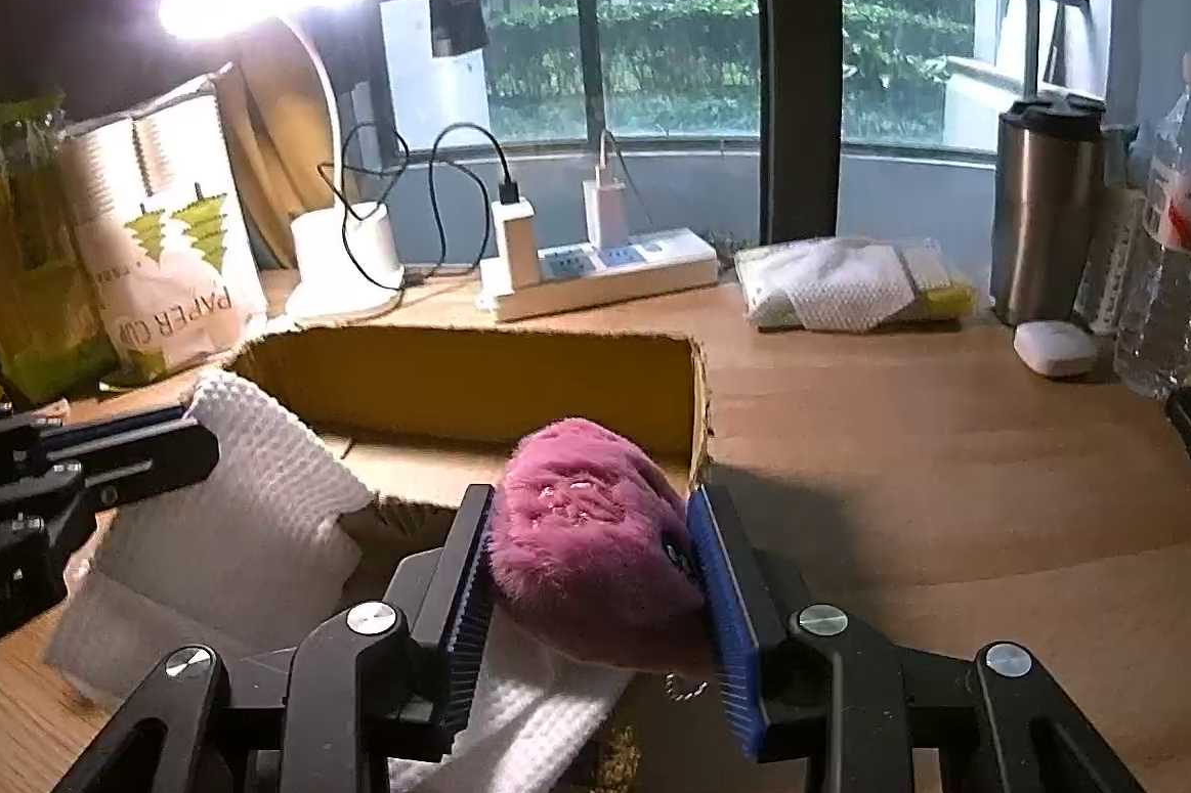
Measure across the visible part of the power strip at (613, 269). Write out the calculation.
Actual size ≈ 19.3 cm
Endpoints: (480, 292), (714, 253)
Size in pixels = √((714 − 480)² + (292 − 253)²) = 237 px
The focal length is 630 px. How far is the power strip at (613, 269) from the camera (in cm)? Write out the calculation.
Distance from the camera = focal length × actual size / size in pixels = 630 × 19.3 / 237 = 51.3 cm
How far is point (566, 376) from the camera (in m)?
0.324
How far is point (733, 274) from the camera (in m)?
0.533
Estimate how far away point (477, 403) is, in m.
0.341
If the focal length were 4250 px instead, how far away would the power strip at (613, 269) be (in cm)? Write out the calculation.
Distance from the camera = focal length × actual size / size in pixels = 4250 × 19.3 / 237 = 346.1 cm
